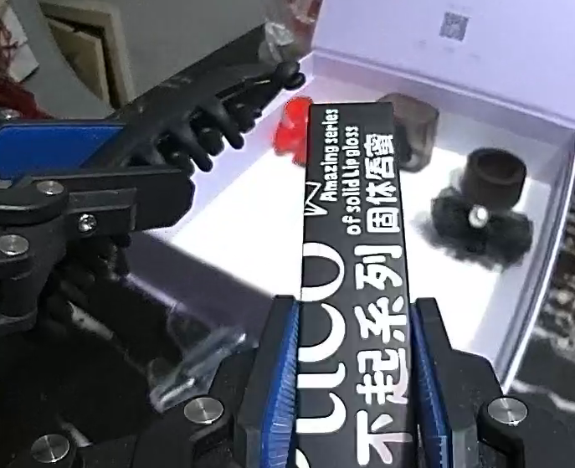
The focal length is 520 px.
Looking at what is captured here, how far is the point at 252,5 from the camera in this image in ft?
2.339

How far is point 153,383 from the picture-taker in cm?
26.6

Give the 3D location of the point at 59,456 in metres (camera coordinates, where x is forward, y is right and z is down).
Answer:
(0.073, -0.038, 0.037)

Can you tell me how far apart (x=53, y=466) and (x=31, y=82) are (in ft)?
3.175

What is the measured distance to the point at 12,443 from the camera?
0.237 metres

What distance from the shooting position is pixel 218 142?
0.161 m

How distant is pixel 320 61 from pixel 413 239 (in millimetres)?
172

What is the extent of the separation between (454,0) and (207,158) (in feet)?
0.889

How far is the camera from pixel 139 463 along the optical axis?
0.072 meters

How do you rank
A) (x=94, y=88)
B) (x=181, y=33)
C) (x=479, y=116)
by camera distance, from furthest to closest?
1. (x=94, y=88)
2. (x=181, y=33)
3. (x=479, y=116)

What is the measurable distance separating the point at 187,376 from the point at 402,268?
0.590 feet

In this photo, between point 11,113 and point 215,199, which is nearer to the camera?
point 11,113

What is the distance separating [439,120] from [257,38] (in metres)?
0.279

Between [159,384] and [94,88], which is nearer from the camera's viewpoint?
[159,384]

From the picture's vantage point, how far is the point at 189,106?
0.517ft

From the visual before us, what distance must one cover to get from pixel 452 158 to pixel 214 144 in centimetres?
26.8

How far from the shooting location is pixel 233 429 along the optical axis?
0.083 meters

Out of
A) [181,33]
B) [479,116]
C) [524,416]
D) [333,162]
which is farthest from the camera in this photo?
[181,33]

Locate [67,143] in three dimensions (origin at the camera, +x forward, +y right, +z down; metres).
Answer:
(0.158, -0.074, -0.028)

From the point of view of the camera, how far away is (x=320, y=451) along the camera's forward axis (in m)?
0.100

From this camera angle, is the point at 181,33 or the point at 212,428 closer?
the point at 212,428

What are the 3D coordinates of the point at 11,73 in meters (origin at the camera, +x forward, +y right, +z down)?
(0.826, -0.522, -0.277)

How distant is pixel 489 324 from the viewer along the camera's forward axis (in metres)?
0.274
